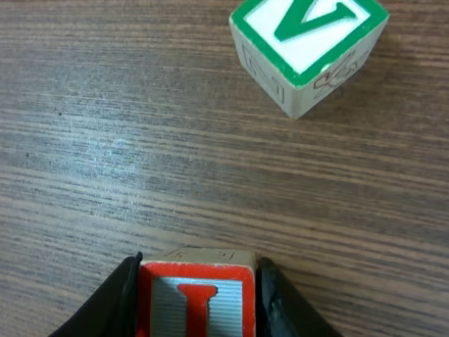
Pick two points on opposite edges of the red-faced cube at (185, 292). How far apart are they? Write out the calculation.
Physical span ≈ 2.7 cm
Opposite edges: (139, 292), (254, 292)
Span in the image = 254 − 139 = 115 px
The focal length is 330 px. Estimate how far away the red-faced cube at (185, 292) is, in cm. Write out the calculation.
Depth = focal length × physical span / span in the image = 330 × 2.7 / 115 = 7.7 cm
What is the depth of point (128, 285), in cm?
7.6
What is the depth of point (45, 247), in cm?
12.7
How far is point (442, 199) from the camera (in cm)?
9.7
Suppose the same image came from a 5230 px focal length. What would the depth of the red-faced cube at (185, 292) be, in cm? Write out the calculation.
Depth = focal length × physical span / span in the image = 5230 × 2.7 / 115 = 122.8 cm
